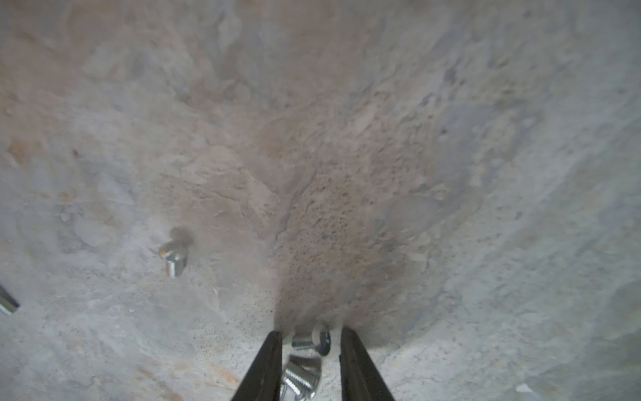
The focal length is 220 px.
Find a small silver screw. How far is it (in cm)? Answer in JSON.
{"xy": [317, 340], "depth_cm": 9.4}
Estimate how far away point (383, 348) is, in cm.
9.6
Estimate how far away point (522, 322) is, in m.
0.09
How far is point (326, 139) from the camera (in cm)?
6.8
